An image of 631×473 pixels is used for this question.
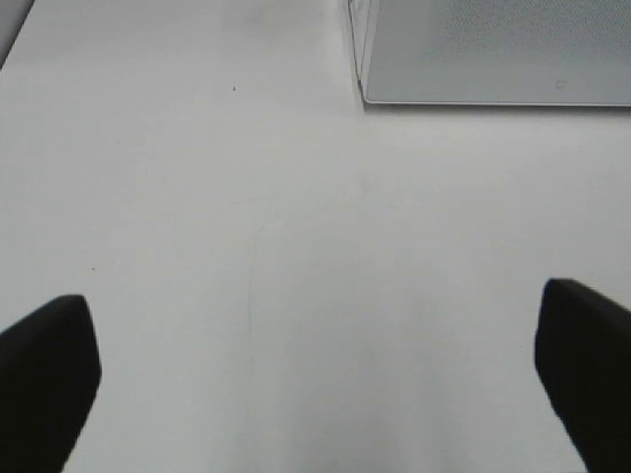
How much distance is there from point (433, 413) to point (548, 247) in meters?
0.173

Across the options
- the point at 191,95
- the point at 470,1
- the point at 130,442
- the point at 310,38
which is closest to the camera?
the point at 130,442

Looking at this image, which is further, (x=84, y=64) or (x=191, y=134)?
(x=84, y=64)

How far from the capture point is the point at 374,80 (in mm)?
508

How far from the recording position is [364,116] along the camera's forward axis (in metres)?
0.540

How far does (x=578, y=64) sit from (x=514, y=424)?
1.060 ft

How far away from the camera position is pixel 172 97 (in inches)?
21.62

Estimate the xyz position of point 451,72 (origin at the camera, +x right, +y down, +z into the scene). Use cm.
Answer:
(12.1, -14.7, 50.5)

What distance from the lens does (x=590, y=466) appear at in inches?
4.20

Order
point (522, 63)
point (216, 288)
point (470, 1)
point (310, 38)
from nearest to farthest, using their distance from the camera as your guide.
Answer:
1. point (216, 288)
2. point (470, 1)
3. point (522, 63)
4. point (310, 38)

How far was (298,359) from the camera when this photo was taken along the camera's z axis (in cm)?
38.6

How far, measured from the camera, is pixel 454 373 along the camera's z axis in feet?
1.259

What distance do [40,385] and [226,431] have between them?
0.273 metres

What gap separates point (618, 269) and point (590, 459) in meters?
0.380

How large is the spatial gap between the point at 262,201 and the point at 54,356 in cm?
37.0

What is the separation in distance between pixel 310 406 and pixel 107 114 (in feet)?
1.104

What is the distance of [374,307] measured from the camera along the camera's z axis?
41.3 centimetres

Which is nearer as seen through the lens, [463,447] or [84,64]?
[463,447]

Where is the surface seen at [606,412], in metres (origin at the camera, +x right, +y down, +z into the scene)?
(0.050, 0.030, 0.100)

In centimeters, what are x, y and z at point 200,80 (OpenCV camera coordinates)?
(-11.5, -15.6, 56.5)

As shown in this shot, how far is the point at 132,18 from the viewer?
2.059 feet

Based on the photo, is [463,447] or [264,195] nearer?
[463,447]

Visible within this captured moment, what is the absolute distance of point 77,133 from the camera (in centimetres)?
51.3
